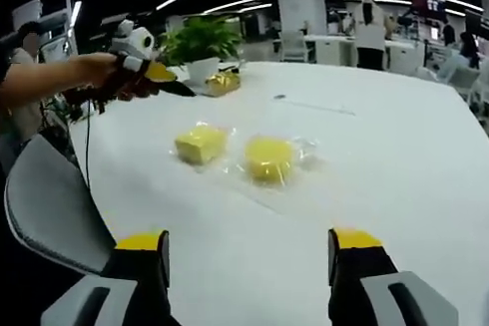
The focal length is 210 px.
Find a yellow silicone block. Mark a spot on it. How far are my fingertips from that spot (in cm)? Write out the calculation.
Where the fingertips would meet: pixel (264, 225), depth ≈ 12.8 cm
Yellow silicone block: pixel (198, 146), depth ≈ 38.6 cm
Forward = object depth − fingertip depth = 38.6 − 12.8 = 25.8 cm
Right of the fingertips ≈ -10.2 cm
Down from the fingertips ≈ -4.4 cm
Straight-line distance = √(forward² + right² + down²) = √(25.8² + (-10.2)² + (-4.4)²) = 28.1 cm
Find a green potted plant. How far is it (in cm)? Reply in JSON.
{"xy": [207, 41], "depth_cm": 83.0}
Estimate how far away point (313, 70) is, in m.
0.973
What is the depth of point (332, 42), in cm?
268.2
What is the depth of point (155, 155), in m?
0.460
